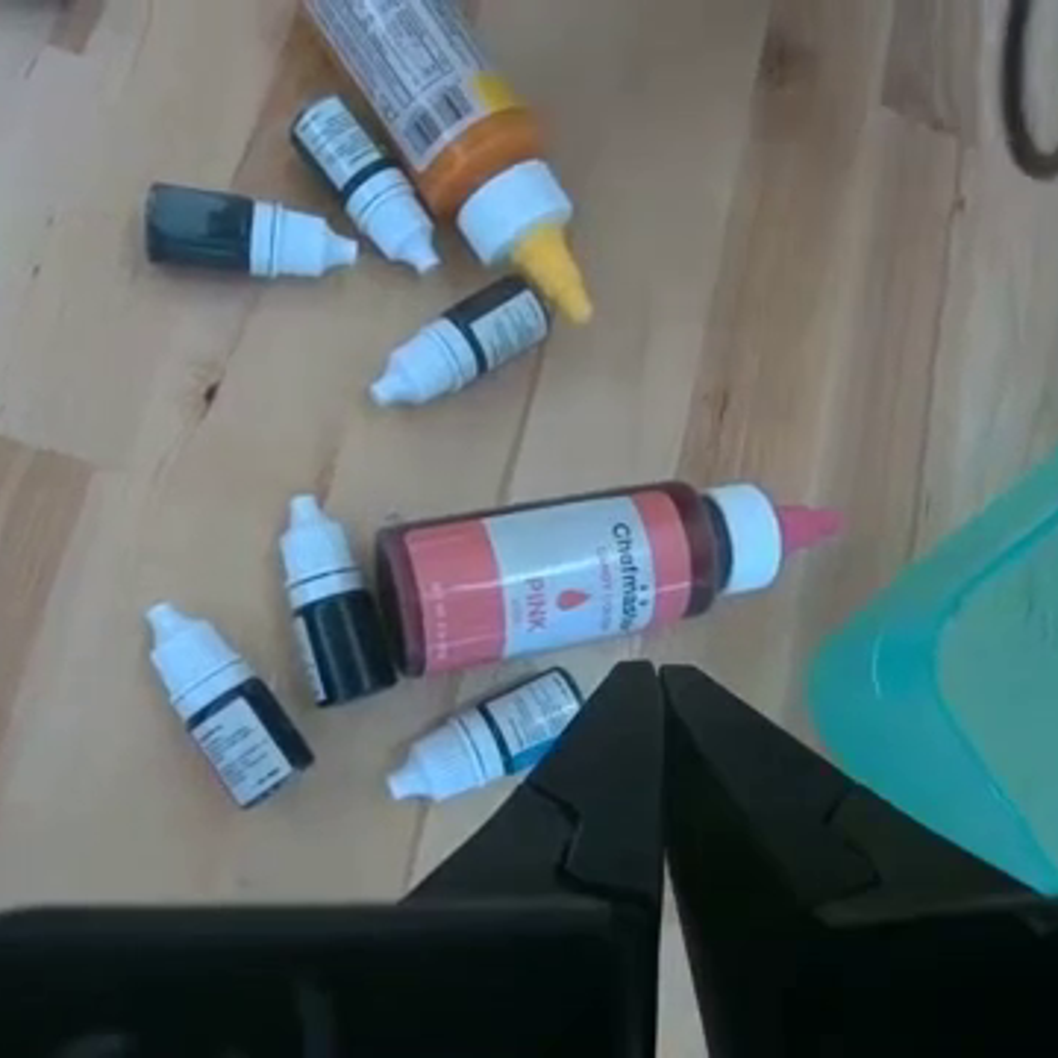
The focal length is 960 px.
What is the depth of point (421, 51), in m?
0.23
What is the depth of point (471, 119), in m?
0.23
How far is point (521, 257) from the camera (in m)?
0.24
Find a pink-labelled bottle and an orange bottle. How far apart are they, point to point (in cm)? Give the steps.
Pink-labelled bottle: pixel (533, 577), depth: about 21.2 cm
Orange bottle: pixel (459, 121), depth: about 23.1 cm
Offset in the image plane: about 11.1 cm
Depth offset = 23.1 - 21.2 = 1.9 cm
Total distance = sqrt(offset in the image plane^2 + depth offset^2) = sqrt(11.1^2 + 1.9^2) = 11.3 cm
